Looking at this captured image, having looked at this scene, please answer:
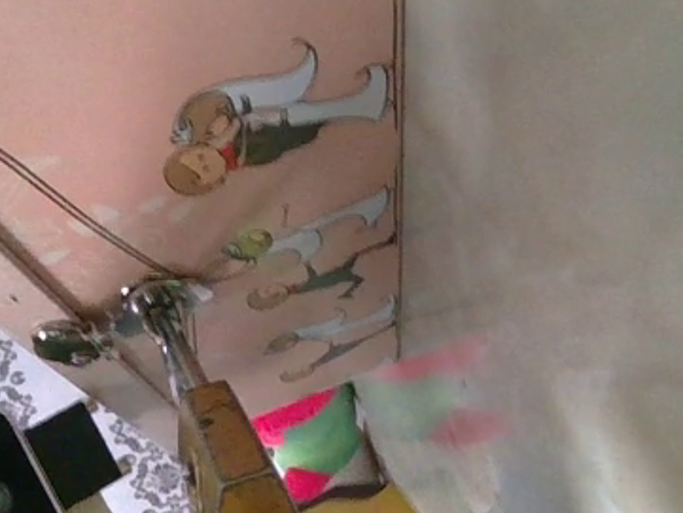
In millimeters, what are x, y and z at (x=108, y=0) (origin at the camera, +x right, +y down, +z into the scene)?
(-28, -30, 88)

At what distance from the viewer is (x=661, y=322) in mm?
71

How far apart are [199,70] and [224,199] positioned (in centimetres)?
3.1

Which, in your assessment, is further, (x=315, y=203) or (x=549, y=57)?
(x=315, y=203)

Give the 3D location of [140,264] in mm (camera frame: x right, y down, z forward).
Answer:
(-37, 1, 135)

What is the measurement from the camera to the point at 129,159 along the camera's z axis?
0.365 ft

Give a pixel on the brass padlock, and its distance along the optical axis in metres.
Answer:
(241, 468), 0.105 metres

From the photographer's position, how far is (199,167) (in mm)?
120

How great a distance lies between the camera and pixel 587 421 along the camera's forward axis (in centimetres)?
10.0

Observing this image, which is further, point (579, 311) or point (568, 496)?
point (568, 496)

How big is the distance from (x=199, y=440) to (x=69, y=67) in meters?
0.06

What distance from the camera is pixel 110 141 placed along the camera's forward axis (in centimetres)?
10.6

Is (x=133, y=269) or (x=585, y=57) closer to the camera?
(x=585, y=57)

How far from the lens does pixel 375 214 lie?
15.7cm

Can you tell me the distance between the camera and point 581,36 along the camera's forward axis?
0.07 metres

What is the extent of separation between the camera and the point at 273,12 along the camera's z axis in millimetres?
100

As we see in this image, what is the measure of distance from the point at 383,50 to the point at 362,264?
0.07 m

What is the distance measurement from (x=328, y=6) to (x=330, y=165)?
0.04 metres
